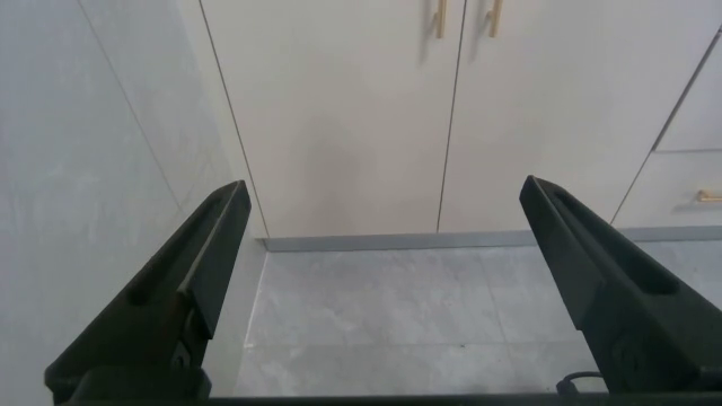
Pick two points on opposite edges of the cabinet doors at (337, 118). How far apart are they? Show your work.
Actual size ≈ 39.0 cm
Opposite edges: (236, 118), (450, 118)
Size in the image = 450 - 236 = 214 px
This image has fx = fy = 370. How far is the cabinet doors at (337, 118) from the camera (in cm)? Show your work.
Distance = focal length × actual size / size in the image = 370 × 39.0 / 214 = 67.4 cm
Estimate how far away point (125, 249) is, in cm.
43.7
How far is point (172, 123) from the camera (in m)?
0.53
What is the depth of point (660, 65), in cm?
60.7
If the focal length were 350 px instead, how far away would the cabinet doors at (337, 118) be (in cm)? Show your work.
Distance = focal length × actual size / size in the image = 350 × 39.0 / 214 = 63.8 cm
